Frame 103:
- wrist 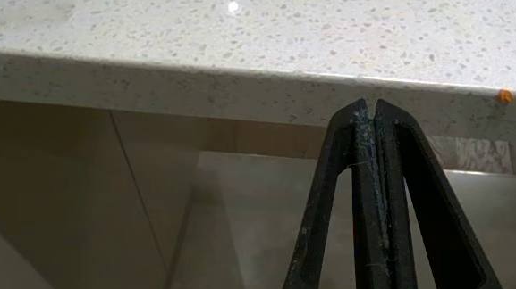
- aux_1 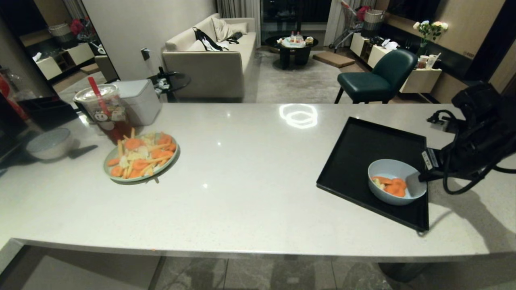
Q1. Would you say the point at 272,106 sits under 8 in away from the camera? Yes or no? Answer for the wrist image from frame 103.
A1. No

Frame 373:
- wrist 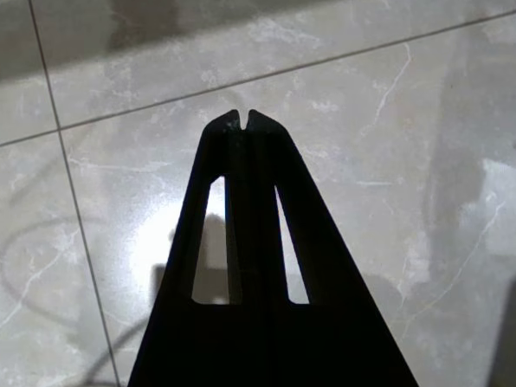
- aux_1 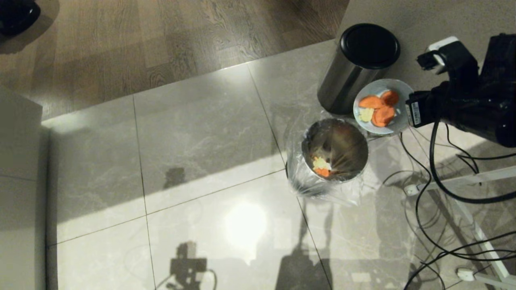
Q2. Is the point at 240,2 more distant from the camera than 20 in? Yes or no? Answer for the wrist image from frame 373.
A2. Yes

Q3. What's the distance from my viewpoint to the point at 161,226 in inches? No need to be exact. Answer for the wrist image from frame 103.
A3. 40

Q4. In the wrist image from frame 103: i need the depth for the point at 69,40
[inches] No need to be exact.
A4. 12

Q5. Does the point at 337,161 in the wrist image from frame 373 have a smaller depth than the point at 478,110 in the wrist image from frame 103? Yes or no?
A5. No

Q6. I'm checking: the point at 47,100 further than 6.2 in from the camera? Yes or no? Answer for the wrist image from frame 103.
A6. Yes

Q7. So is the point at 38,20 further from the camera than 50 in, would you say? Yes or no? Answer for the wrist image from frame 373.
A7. No

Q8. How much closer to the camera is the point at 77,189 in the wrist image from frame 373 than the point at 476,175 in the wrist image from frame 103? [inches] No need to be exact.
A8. 26

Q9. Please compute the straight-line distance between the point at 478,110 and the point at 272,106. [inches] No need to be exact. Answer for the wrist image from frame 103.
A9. 4

